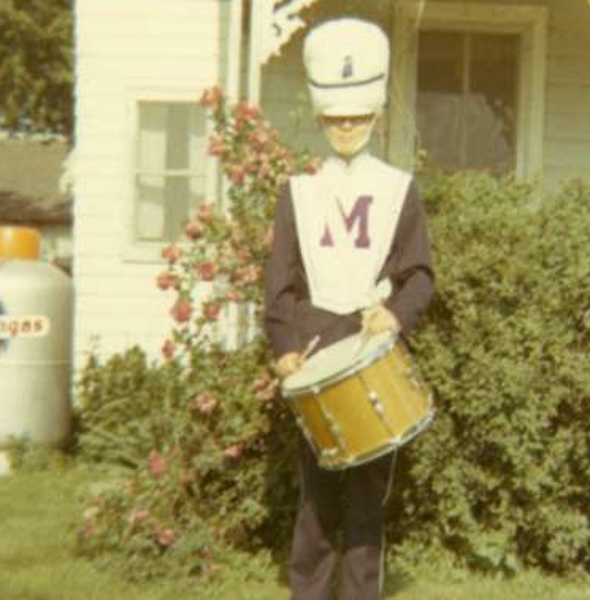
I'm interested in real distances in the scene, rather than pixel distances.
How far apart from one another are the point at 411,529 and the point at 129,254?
15.7 ft

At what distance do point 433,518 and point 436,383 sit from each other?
0.67 meters

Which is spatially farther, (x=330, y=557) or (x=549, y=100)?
(x=549, y=100)

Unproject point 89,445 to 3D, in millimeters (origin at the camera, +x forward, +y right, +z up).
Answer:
(9312, -1322, -934)

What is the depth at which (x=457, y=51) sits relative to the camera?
34.0 feet

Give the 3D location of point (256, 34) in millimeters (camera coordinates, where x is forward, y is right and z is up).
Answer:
(8647, -230, 1564)

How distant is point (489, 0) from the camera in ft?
33.3

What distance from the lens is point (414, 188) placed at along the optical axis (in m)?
5.25

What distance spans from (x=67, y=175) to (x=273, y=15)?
660cm

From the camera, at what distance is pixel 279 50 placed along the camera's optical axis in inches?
367

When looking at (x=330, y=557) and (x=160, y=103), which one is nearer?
(x=330, y=557)

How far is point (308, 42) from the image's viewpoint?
529 cm

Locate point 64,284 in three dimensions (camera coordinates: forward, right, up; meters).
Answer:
(9.51, -1.51, 0.10)

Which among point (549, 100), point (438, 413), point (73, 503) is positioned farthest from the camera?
point (549, 100)

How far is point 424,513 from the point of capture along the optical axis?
6.29 m

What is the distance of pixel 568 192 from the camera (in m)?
6.49

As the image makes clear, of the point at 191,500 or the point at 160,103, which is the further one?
the point at 160,103

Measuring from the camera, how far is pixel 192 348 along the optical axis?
20.9 ft

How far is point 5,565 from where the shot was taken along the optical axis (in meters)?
6.32

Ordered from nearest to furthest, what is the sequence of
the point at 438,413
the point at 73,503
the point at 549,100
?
the point at 438,413 < the point at 73,503 < the point at 549,100

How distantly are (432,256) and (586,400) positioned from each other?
40.8 inches

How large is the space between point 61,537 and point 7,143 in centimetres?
3237

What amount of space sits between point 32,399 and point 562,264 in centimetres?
425
